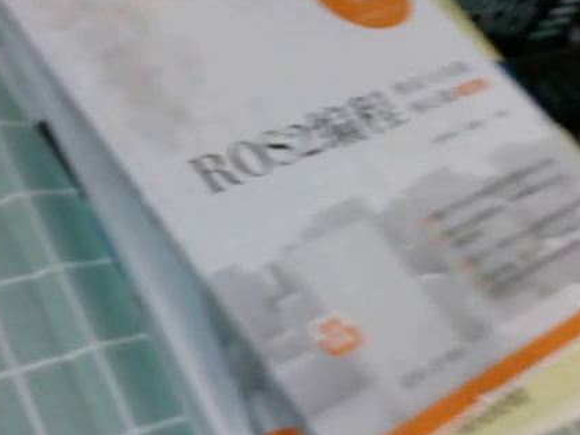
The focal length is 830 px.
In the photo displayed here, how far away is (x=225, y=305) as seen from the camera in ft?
0.97

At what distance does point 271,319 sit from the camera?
0.30m

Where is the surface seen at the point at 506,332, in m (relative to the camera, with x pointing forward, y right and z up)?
(0.315, 0.082, -0.044)

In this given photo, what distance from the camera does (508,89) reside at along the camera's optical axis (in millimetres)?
398

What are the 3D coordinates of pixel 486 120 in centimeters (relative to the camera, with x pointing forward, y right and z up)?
(38.3, 9.0, 4.4)

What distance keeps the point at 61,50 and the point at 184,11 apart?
59 mm

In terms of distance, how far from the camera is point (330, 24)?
1.304 ft

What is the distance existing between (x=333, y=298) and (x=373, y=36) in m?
0.15

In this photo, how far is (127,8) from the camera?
0.37 meters

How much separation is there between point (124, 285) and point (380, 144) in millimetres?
174

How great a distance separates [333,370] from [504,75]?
0.619 ft

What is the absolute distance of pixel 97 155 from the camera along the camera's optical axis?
0.39 m

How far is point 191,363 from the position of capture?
34.5 centimetres

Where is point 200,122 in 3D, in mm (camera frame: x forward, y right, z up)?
(343, -36, 39)

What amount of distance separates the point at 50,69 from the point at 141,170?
64 millimetres

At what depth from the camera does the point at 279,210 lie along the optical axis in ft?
1.07

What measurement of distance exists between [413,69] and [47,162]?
21.9 cm

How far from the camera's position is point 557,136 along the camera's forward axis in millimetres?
385
